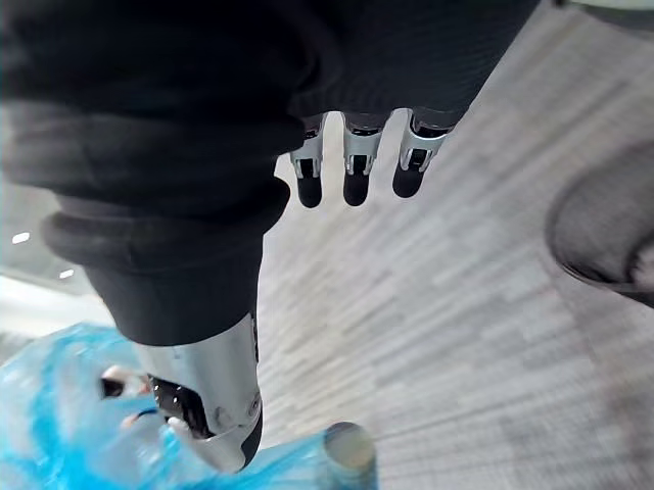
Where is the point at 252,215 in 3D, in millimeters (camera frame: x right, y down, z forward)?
(-14, -8, 64)

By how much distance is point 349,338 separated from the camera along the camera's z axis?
4.203 ft

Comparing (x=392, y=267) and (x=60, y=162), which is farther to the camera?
(x=392, y=267)

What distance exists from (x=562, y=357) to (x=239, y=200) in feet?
2.584

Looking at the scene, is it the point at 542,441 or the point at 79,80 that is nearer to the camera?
the point at 79,80

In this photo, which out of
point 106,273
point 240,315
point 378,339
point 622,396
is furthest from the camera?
point 378,339

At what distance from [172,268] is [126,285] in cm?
1.3

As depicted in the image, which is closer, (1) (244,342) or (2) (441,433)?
(1) (244,342)

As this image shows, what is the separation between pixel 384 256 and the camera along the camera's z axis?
130.0 centimetres

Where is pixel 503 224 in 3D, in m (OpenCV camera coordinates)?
(0.515, -0.091, 0.863)

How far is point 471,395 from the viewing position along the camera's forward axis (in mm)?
757

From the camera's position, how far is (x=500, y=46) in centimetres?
6.0

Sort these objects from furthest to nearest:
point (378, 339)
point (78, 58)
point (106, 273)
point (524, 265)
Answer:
point (378, 339)
point (524, 265)
point (106, 273)
point (78, 58)

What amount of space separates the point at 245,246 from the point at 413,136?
93mm

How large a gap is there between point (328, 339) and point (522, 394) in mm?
872

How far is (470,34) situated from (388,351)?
1084 mm

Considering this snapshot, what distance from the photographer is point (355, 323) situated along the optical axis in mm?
1296

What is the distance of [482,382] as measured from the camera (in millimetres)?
744

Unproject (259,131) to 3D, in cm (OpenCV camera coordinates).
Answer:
(-1.0, -2.2, 5.3)

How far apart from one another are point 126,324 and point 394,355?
3.402 ft

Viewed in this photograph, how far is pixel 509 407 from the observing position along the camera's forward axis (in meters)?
0.673

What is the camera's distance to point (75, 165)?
0.159 feet

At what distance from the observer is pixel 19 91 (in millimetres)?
42
